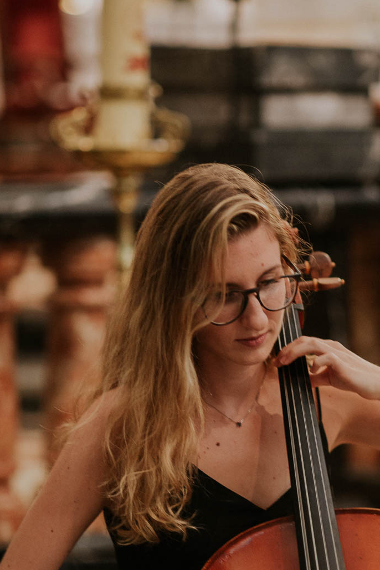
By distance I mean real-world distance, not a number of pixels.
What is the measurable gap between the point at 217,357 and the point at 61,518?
37 cm

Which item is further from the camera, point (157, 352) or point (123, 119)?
point (123, 119)

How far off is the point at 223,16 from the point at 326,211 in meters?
6.77

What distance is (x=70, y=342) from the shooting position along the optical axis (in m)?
5.61

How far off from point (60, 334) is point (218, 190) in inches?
105

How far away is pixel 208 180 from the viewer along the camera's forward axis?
303 centimetres

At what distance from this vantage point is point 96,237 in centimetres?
553

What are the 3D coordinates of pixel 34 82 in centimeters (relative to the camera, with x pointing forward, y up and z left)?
(1240, 108, 83)

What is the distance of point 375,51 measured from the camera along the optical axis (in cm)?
634

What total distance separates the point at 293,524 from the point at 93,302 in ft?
8.68

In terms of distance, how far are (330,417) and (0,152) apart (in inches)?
345

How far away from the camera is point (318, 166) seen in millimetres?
6300

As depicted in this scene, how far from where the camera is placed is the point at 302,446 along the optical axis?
3.08m

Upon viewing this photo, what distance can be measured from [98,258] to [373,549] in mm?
2684

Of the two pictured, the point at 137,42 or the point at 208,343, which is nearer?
the point at 208,343

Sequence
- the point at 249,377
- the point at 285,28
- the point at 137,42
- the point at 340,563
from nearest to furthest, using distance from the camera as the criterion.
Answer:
the point at 340,563
the point at 249,377
the point at 137,42
the point at 285,28

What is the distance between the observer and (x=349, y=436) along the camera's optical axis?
11.7 feet

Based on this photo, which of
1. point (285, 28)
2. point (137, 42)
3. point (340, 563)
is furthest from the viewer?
point (285, 28)

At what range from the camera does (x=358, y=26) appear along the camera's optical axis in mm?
20511

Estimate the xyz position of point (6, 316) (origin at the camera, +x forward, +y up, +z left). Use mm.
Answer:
(5433, -73, 430)

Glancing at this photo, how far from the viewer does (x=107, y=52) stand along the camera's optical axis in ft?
14.5

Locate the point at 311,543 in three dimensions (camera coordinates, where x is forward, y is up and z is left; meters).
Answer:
(2.90, -0.33, -0.15)

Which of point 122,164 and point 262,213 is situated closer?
point 262,213
